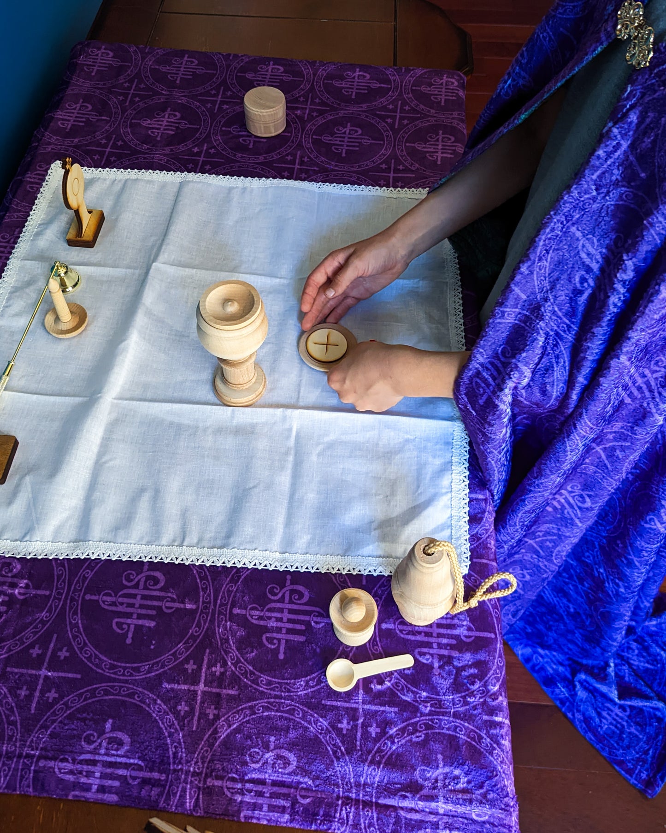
Length of the wooden spoon in cm? About 8.3 centimeters
what depth is the braided rope cord at
[cm] About 89.2 centimeters
Where along the depth axis is the wooden spoon, counting from the camera in cm? About 88.2 centimeters
